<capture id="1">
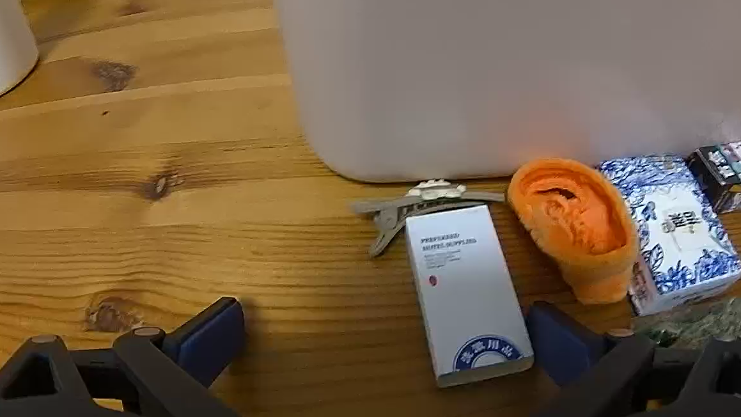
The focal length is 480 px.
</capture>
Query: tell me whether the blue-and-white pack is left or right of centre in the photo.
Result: right
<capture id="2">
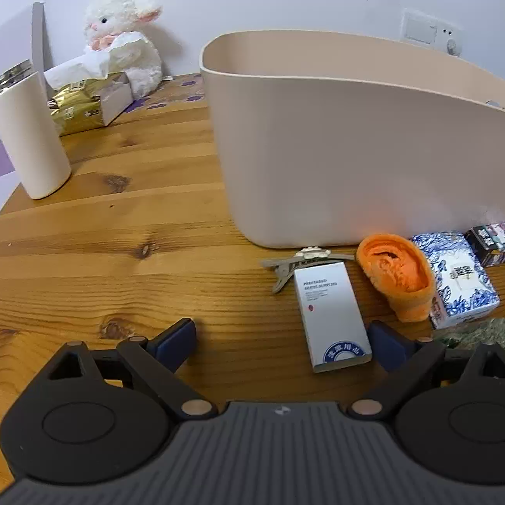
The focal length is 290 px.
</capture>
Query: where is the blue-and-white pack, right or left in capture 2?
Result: right
